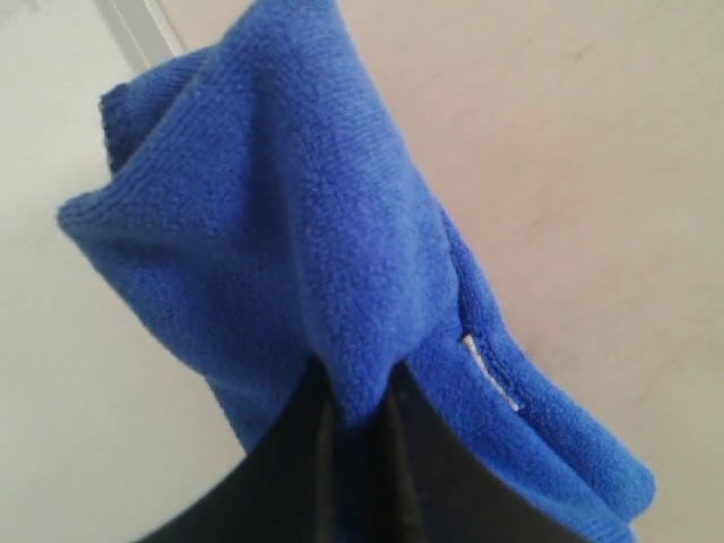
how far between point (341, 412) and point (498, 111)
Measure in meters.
0.098 m
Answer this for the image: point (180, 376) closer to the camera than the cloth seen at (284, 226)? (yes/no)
No
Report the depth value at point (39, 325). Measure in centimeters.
20.4 cm
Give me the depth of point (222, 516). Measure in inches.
2.6 in
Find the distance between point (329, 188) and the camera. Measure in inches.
4.4 in
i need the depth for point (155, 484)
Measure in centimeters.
20.1 cm
